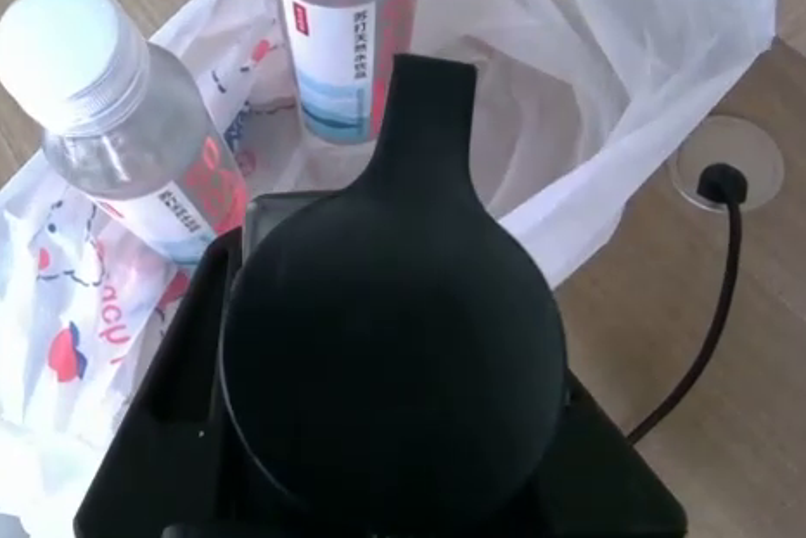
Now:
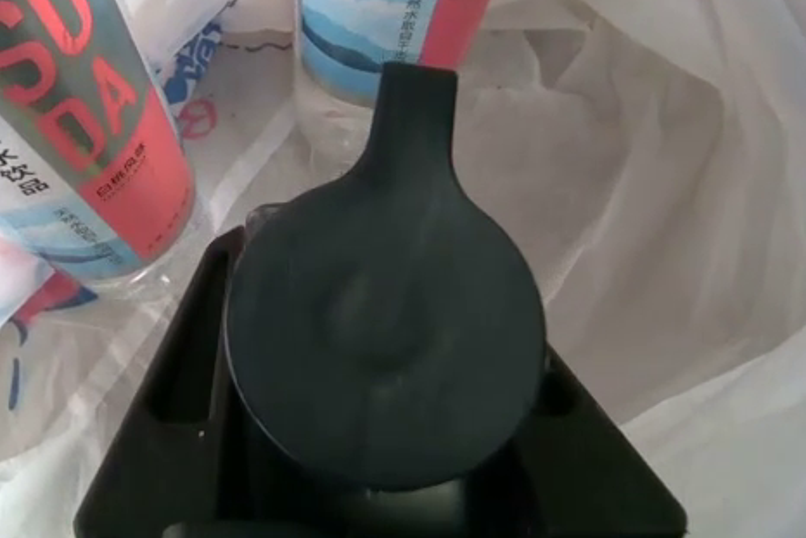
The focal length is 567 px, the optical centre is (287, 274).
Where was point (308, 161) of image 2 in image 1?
[318, 181]
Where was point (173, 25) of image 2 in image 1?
[223, 114]
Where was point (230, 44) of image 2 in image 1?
[256, 111]
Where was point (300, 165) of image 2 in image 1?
[313, 183]
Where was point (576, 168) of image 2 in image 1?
[490, 154]
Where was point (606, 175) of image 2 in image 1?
[509, 156]
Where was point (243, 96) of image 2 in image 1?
[270, 144]
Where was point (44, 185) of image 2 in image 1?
[199, 227]
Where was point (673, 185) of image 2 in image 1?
[552, 155]
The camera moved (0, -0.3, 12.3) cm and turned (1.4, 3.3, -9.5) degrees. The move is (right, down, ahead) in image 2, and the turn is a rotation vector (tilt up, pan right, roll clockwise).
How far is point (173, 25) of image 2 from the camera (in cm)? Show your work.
Match in image 1: (223, 114)
Lens distortion: small
With the camera's turn undone = (223, 114) rotated by (-1.4, -3.3, 9.5) degrees = (217, 117)
Parallax in y = 117 − 25 = 92 px
Pixels from centre = 117 − 274 = -157 px
Depth = (focal length × move down − pixels from centre × move ahead) / parallax = (567 × (-0.3) − (-157) × 12.3) / 92 = (-170.1 − (-1931.1)) / 92 = 1761 / 92 = 19.1 cm
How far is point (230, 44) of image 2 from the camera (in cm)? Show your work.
Match in image 1: (256, 111)
Lens distortion: small
With the camera's turn undone = (256, 111) rotated by (-1.4, -3.3, 9.5) degrees = (250, 120)
Parallax in y = 120 − 44 = 76 px
Pixels from centre = 120 − 274 = -154 px
Depth = (focal length × move down − pixels from centre × move ahead) / parallax = (567 × (-0.3) − (-154) × 12.3) / 76 = (-170.1 − (-1894.2)) / 76 = 1724.1 / 76 = 22.7 cm
